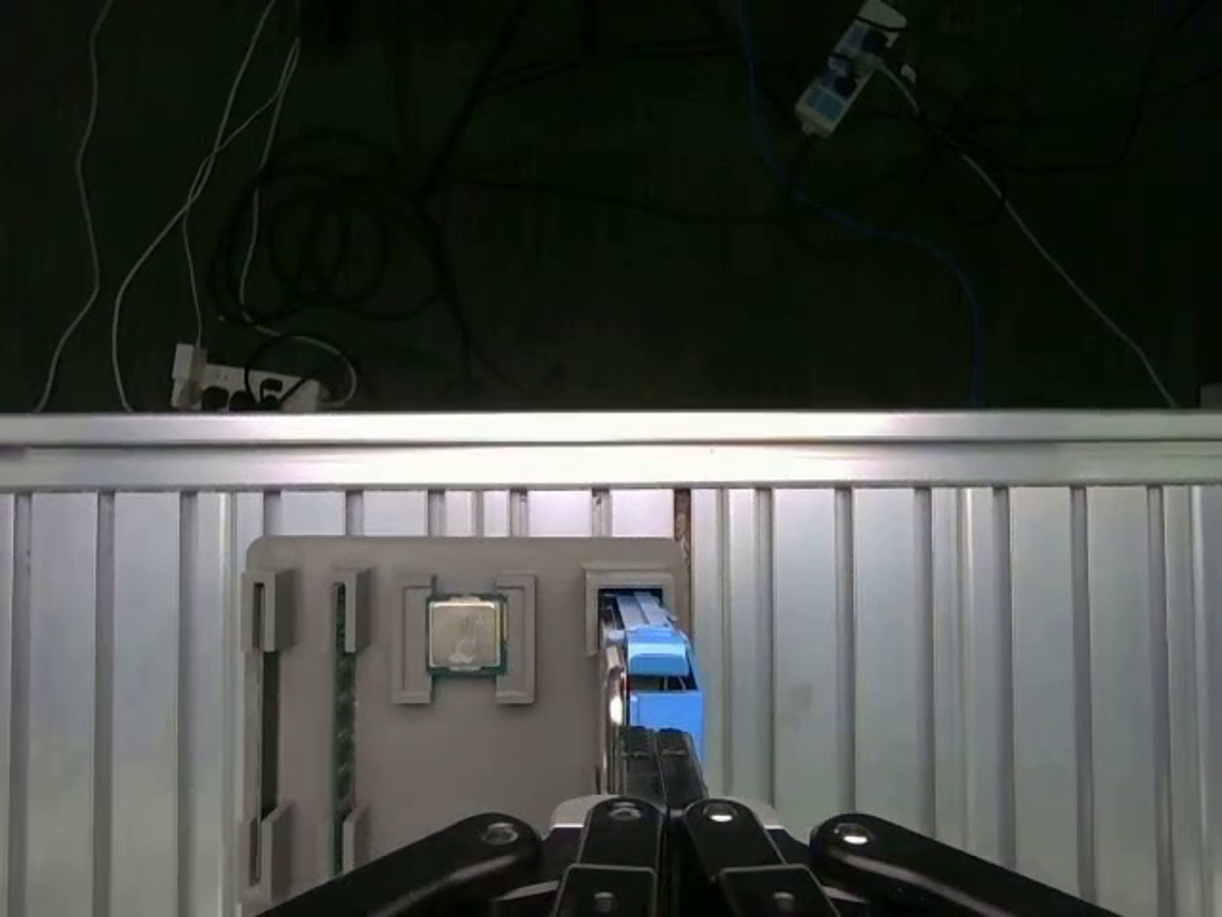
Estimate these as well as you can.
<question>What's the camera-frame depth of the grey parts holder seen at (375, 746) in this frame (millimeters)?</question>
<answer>Roughly 353 millimeters from the viewpoint.</answer>
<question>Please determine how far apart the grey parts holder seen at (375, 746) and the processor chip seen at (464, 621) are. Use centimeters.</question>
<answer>7.5 centimeters</answer>
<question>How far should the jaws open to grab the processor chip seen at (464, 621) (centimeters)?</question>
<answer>It's about 3.4 centimeters across.</answer>
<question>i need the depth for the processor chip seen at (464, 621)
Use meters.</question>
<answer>Estimated at 0.344 meters.</answer>
